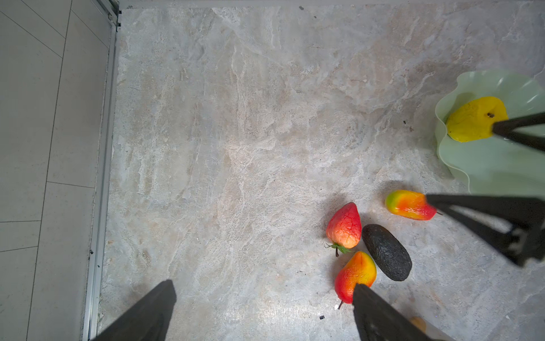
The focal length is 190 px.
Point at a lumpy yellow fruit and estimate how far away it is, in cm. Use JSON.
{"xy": [470, 122], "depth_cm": 34.9}
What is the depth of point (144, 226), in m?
0.342
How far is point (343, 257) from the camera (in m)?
0.344
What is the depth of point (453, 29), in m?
0.410
